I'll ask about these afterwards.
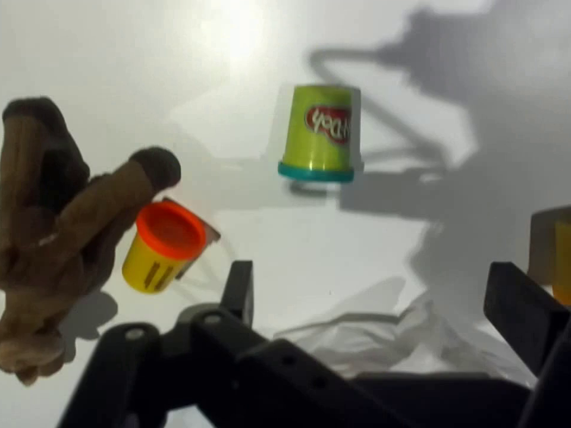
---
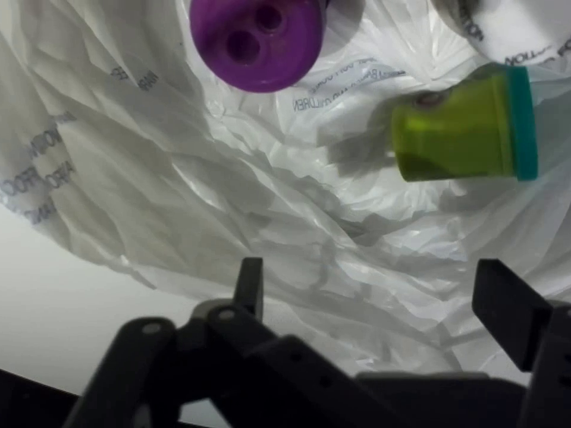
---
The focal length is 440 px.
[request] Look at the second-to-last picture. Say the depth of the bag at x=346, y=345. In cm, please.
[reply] 34.7 centimeters
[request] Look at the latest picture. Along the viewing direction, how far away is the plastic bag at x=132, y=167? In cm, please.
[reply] 19.1 centimeters
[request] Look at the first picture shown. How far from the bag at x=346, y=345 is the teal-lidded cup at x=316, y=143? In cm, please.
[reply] 16.8 centimeters
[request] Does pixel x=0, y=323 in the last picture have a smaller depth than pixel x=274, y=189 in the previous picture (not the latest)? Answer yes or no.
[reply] no
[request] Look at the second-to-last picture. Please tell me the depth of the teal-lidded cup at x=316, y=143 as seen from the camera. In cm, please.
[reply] 27.4 centimeters
